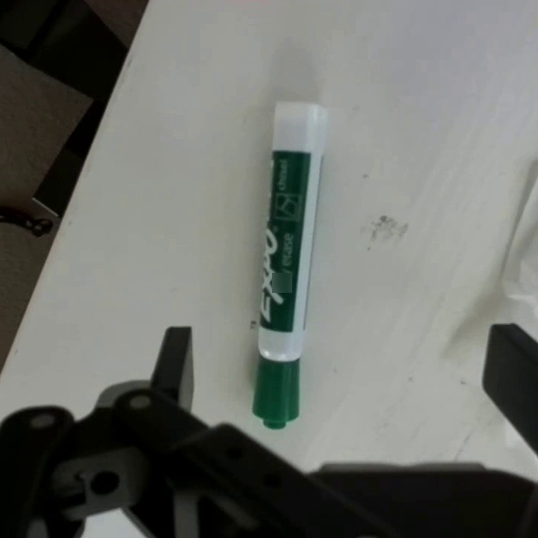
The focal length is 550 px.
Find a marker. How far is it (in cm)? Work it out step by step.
Location: (300, 122)
Opposite edges: (275, 428), (302, 102)
Size in pixels = √((302 - 275)² + (428 - 102)²) = 327 px
Physical size ≈ 11.9 cm
Distance from the camera = focal length × physical size / size in pixels = 550 × 11.9 / 327 = 20.0 cm
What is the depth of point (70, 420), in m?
0.110
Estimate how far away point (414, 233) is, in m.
0.209
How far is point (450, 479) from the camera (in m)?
0.094
